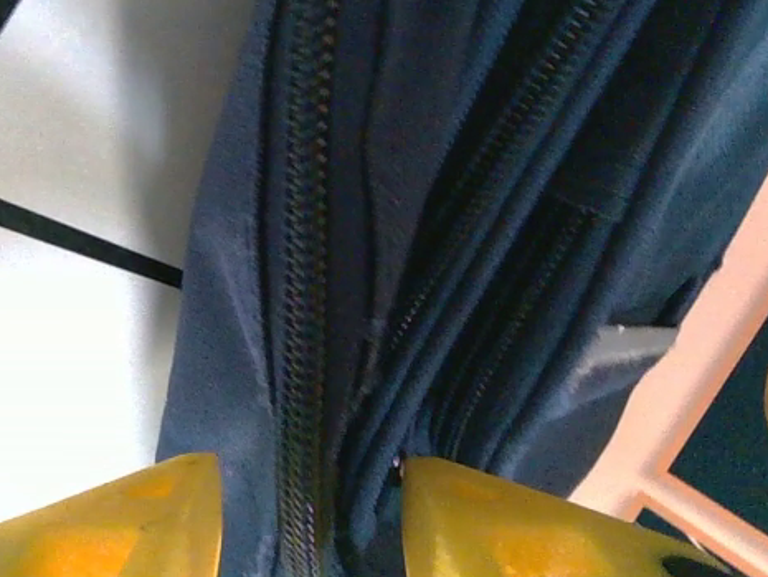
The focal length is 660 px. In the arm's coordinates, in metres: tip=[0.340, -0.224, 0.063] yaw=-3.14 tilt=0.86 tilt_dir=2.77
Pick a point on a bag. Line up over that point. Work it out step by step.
Bag: pixel (565, 179)
Where the gripper would land: (86, 294)
Gap right in the image ≈ 0.065 m
Gap up in the image ≈ 0.019 m
Image right, in the arm's axes = (cos(yaw), sin(yaw)) = (cos(-3.14), sin(-3.14)) = (-1.000, -0.002)
Image up, in the arm's axes = (-sin(yaw), cos(yaw)) = (0.002, -1.000)
Move = gap right × image right + gap up × image up = 0.065 × (-1.000, -0.002) + 0.019 × (0.002, -1.000) = (-0.065, -0.019) m
Target = tip + move = (0.340, -0.224) + (-0.065, -0.019) = (0.275, -0.243) m
Distance to move = √((-0.065)² + (-0.019)²) = 0.068 m
Already lined up (within 0.02 m)? 0.068 ≥ 0.02, so no
